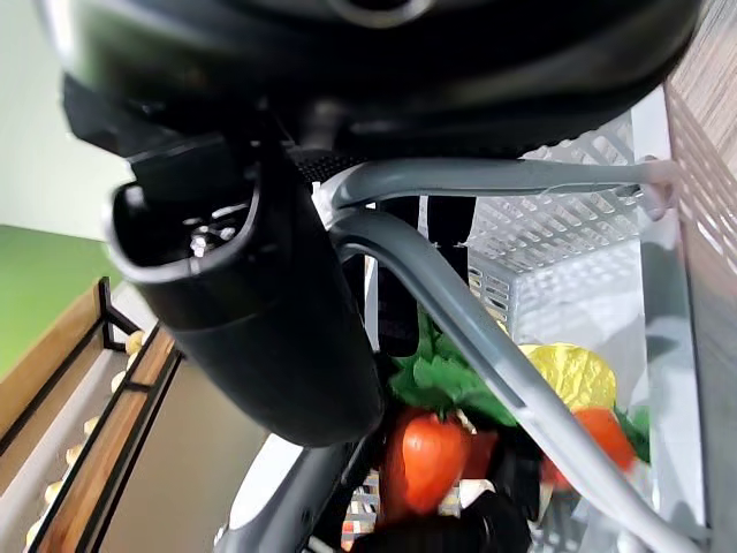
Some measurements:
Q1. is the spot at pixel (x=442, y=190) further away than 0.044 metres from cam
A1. yep

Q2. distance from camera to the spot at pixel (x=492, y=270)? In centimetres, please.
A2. Roughly 43.0 centimetres.

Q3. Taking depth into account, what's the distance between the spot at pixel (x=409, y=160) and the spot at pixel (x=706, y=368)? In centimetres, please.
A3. The distance is about 16.6 centimetres.

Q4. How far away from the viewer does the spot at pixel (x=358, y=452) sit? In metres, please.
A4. About 0.153 metres.

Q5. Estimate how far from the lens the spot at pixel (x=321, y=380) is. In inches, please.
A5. Close to 2.7 inches.

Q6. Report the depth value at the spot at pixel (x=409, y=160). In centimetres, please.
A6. I'd estimate 7.4 centimetres.

